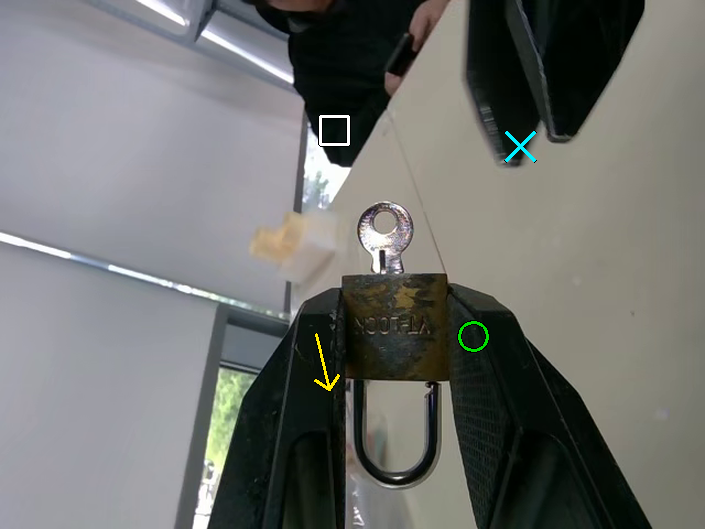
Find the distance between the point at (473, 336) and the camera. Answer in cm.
7.4 centimeters
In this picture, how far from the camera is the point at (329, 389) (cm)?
6.5 centimeters
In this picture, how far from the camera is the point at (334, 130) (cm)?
99.9 centimeters
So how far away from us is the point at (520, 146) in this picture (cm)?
11.2 centimeters
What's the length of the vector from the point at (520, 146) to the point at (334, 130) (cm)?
93.5 centimeters
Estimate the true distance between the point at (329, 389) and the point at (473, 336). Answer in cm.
2.6 centimeters
